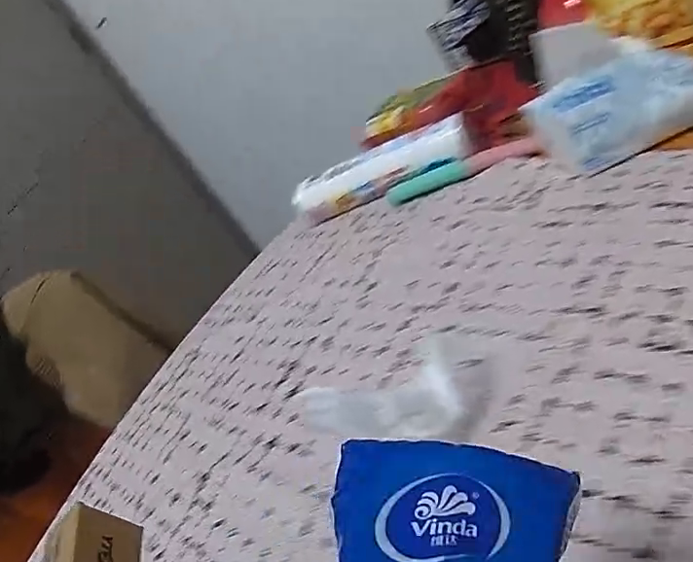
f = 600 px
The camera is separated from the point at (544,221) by 422mm.
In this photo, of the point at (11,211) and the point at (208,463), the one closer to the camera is the point at (208,463).
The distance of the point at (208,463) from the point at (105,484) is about 166mm.
